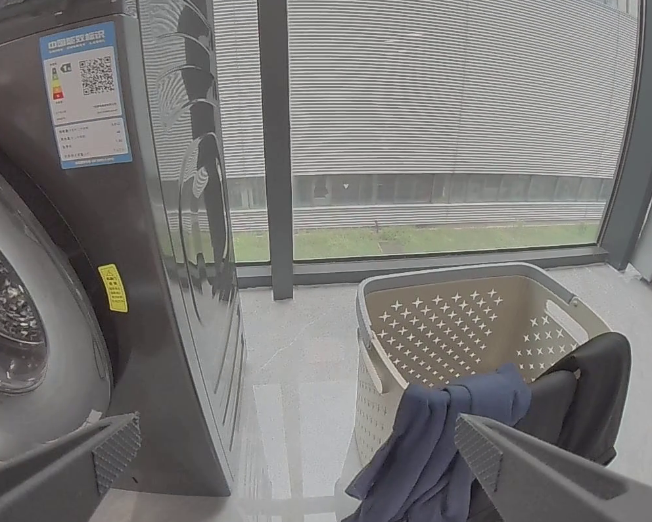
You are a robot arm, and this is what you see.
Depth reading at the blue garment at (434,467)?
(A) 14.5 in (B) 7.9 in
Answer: A
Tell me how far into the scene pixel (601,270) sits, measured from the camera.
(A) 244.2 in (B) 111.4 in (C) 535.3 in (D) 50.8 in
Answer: D
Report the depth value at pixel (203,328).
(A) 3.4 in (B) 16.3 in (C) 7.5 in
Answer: B
